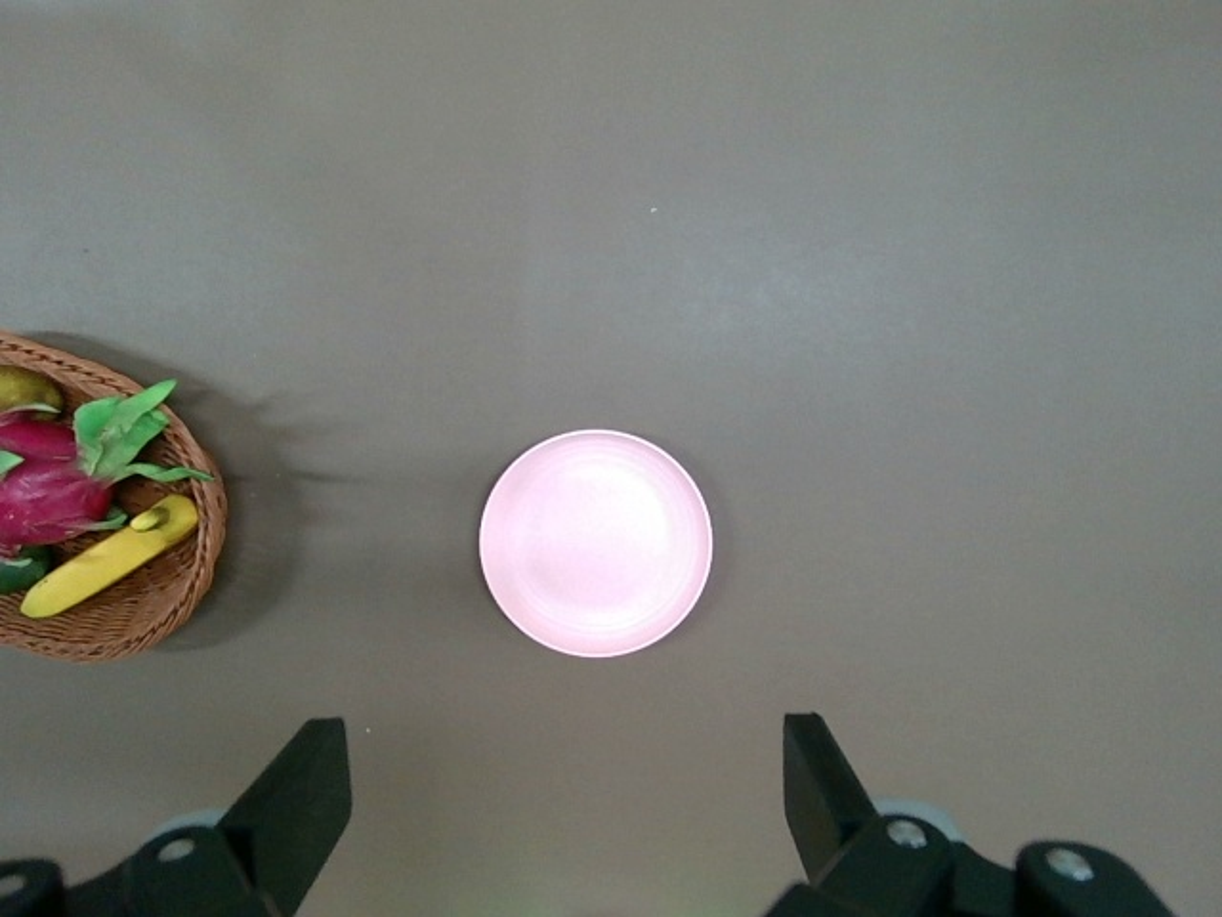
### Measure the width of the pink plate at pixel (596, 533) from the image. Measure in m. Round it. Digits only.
0.20

